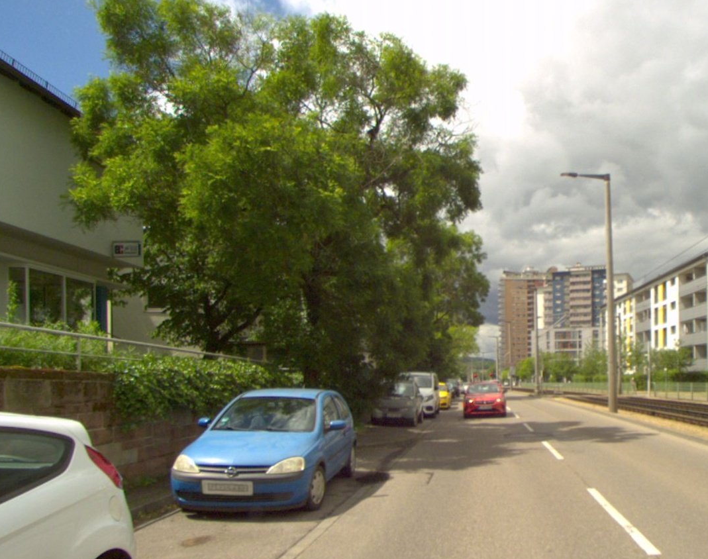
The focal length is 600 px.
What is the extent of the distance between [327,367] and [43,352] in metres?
7.72

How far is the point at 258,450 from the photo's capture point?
7.38m

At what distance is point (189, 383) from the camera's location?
9.80 metres

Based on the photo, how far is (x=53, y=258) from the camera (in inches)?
698

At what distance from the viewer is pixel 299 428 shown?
896 centimetres

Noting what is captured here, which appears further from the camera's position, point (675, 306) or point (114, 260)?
point (675, 306)

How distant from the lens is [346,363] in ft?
53.5

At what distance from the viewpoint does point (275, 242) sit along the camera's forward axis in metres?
10.9

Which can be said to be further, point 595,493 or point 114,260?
point 114,260

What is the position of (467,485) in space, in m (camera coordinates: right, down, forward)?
(1.80, 3.19, 8.94)

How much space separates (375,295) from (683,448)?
23.9ft

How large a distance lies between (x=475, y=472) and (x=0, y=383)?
267 inches

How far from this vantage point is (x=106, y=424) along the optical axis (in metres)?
8.16

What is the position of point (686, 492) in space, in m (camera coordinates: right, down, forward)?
(4.42, 2.77, 6.96)

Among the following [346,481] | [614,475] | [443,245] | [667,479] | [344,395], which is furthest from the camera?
[443,245]

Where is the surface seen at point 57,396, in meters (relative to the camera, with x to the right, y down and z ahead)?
(-3.09, 1.34, 7.43)

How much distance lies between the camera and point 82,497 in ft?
12.4

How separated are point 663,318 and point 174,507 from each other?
2780 inches

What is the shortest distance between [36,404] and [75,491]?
3.71 metres

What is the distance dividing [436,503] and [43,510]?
5434mm

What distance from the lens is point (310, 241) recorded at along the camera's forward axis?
1183 centimetres

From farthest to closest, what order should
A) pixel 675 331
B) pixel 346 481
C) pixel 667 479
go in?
pixel 675 331, pixel 346 481, pixel 667 479

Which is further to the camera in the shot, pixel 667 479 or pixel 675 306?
pixel 675 306
